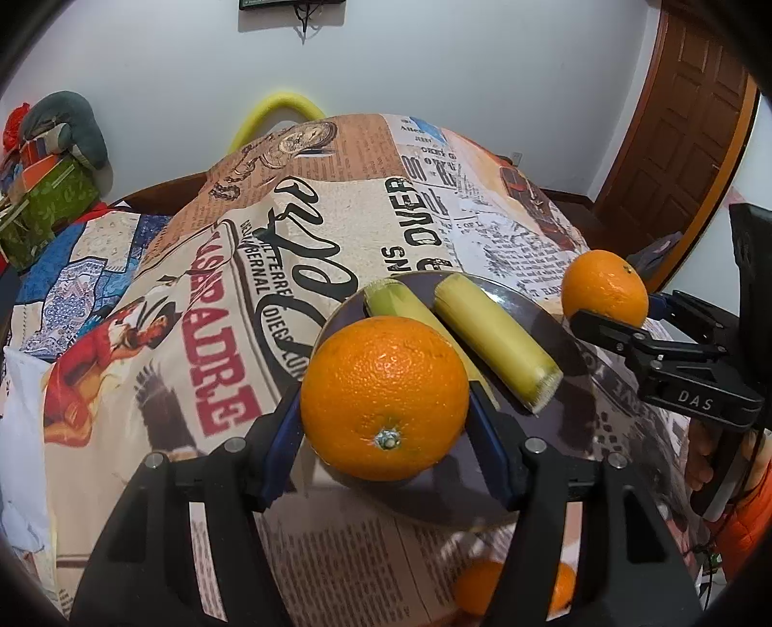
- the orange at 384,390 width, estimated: 5.8 cm.
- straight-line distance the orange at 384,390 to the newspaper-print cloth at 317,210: 27.3 cm.
